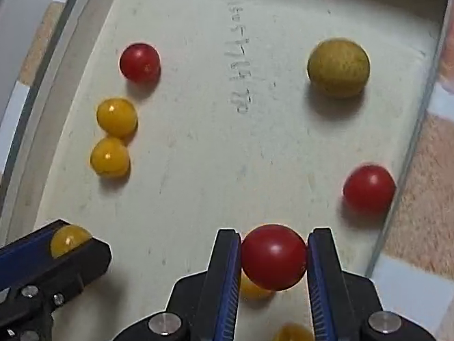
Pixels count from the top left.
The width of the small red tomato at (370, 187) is 2cm.
